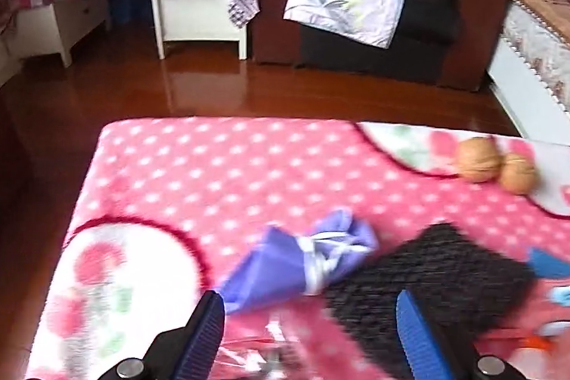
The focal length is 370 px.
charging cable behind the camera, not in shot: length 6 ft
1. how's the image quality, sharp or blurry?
Somewhat blurry
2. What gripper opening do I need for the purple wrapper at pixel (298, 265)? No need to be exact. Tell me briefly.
About 0.03 m across.
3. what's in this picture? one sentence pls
A gripper's two blue-padded fingers reach over a pink polka-dot blanket holding a purple bundle, a dark textured cloth and two round brown items that look like walnuts.
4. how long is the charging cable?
6 ft
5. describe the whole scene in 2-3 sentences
A surface covered with a pink, white-dotted blanket fills most of the view, with a purple item tied in white, a black textured cloth and two round brown objects on it. Some clear plastic and a few colourful items sit near the bottom and right edge, and two gripper fingers with blue pads come in from below. Behind it is a shiny reddish-brown floor with white furniture legs and hanging cloth.
